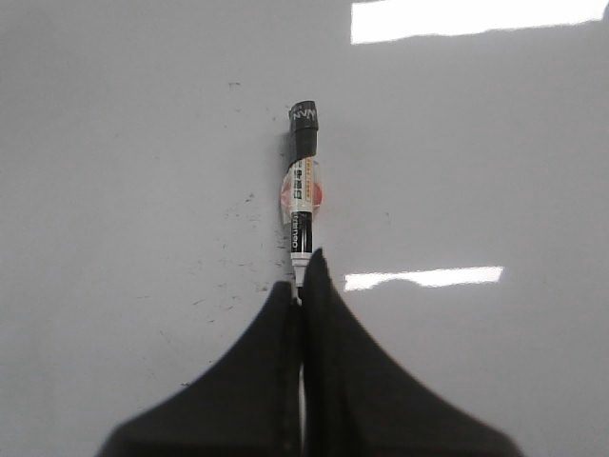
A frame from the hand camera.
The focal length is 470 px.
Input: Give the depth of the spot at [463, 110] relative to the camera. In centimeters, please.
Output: 35.5 cm.
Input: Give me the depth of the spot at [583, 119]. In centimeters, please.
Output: Maybe 35.1 cm.
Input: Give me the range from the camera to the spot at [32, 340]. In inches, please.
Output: I'd say 12.8 in.
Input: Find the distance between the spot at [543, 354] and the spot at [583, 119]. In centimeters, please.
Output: Approximately 17.5 cm.
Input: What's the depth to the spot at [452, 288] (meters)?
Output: Approximately 0.327 m.
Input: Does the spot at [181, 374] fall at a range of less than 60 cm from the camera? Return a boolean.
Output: true
